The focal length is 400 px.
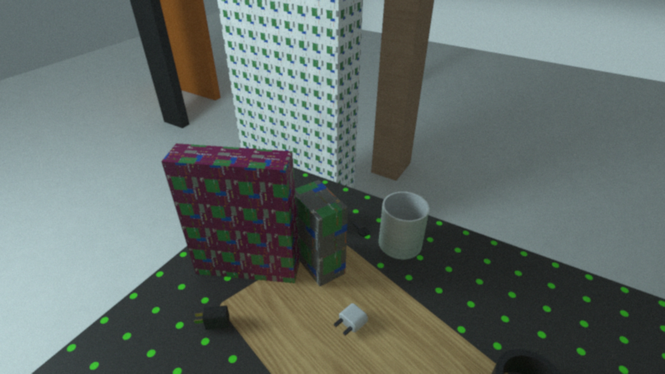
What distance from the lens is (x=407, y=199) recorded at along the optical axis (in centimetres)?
82.8

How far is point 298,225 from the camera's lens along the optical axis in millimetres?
739

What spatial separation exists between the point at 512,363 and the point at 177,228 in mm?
1985

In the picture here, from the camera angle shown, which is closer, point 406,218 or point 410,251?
point 410,251

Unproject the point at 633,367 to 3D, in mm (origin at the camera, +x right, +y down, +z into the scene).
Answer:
(475, 285, 633)

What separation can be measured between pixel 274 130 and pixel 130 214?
1106mm

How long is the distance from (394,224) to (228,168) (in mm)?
330

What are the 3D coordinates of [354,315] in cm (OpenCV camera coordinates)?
(3.7, 21.7, 67.8)

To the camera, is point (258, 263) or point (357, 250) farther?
point (357, 250)

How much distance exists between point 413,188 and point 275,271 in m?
1.91

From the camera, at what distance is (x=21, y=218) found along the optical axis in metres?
2.30

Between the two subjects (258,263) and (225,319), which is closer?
(225,319)

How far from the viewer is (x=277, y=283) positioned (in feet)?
2.50

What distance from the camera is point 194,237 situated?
0.71 meters

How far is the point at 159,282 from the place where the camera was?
2.504 feet

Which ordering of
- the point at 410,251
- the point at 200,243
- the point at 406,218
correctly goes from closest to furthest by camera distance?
1. the point at 200,243
2. the point at 410,251
3. the point at 406,218

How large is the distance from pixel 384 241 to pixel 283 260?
21.2 cm

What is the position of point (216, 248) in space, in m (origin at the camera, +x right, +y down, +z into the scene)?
(-0.210, 0.112, 0.727)

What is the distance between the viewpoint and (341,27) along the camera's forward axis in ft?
4.68

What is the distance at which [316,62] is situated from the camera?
1.53 m

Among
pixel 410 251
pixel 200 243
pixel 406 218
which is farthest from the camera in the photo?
pixel 406 218

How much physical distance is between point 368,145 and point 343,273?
224.1cm

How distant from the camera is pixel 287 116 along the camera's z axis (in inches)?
69.11
